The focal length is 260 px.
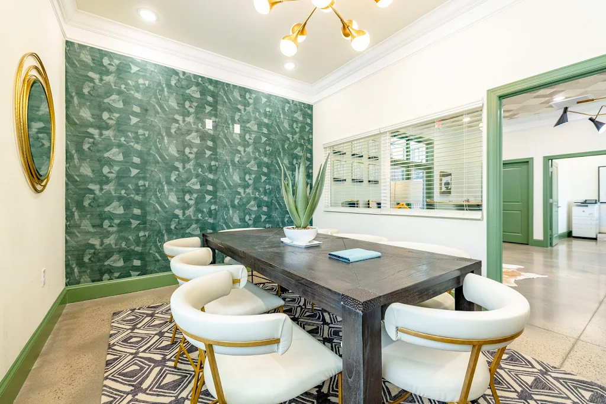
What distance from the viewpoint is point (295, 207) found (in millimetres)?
1830

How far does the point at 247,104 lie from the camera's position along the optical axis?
3.77 m

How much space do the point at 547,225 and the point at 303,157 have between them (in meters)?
6.54

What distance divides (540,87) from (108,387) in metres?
3.62

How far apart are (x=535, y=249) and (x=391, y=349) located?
614 cm

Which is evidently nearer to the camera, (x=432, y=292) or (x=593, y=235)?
(x=432, y=292)

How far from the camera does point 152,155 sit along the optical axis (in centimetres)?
310

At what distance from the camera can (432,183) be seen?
287 centimetres

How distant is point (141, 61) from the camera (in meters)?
3.04

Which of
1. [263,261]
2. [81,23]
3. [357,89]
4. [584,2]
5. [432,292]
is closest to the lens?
[432,292]

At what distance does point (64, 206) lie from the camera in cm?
263

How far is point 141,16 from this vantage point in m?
2.72

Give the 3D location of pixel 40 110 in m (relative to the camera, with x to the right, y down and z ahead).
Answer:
(-1.93, -0.67, 1.92)

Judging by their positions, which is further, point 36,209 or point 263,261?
point 36,209

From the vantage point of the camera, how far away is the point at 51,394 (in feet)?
4.66

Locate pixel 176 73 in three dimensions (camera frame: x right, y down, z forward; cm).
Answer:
(-158, -160, 324)

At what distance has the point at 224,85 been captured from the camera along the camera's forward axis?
3.58m

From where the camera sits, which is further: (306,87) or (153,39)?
(306,87)

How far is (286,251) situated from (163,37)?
309 centimetres

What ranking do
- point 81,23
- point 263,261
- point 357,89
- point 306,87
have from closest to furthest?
point 263,261 < point 81,23 < point 357,89 < point 306,87

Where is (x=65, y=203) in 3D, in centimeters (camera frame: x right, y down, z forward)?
(-241, 1, 266)

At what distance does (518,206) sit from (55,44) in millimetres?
8233

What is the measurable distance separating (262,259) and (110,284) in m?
2.44
